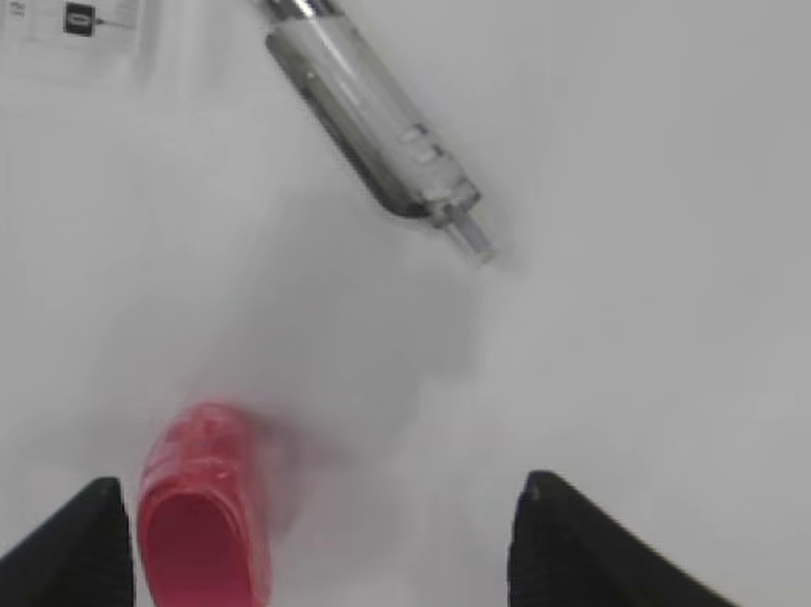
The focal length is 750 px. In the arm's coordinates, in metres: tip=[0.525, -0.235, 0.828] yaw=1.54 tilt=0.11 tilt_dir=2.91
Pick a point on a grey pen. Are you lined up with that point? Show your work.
Grey pen: pixel (370, 115)
Going straight down, the gripper lands at: (308, 401)
Gap right in the image: about 0.012 m
Gap up in the image: about 0.057 m
Image right, in the arm's axes = (cos(yaw), sin(yaw)) = (cos(1.54), sin(1.54)) = (0.031, 1.000)
Image up, in the arm's axes = (-sin(yaw), cos(yaw)) = (-1.000, 0.031)
Move = gap right * image right + gap up * image up = 0.012 * (0.031, 1.000) + 0.057 * (-1.000, 0.031) = (-0.057, 0.014) m
Goal = tip + move = (0.525, -0.235) + (-0.057, 0.014) = (0.468, -0.221) m
Distance to move = sqrt((-0.057)^2 + 0.014^2) = 0.059 m
Lined up (within 0.02 m)? 0.059 >= 0.02, so no
